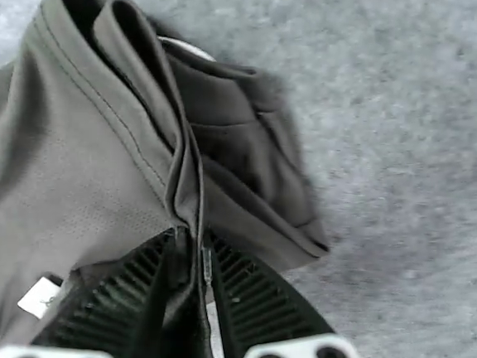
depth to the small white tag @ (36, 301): 20.0 cm
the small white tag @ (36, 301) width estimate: 1.3 cm
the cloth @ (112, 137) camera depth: 16.8 cm
